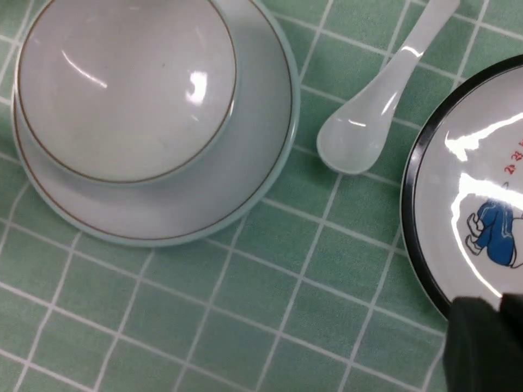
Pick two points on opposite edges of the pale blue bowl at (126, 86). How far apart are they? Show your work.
Actual span ≈ 12.8 cm
Opposite edges: (17, 92), (238, 92)
Span in the image = 238 - 17 = 221 px
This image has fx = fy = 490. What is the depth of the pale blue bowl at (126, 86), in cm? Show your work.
Depth = focal length · actual span / span in the image = 490 · 12.8 / 221 = 28.4 cm
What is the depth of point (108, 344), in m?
0.317
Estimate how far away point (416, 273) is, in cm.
29.7
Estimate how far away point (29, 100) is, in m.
0.285
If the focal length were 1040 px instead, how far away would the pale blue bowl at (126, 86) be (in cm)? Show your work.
Depth = focal length · actual span / span in the image = 1040 · 12.8 / 221 = 60.2 cm
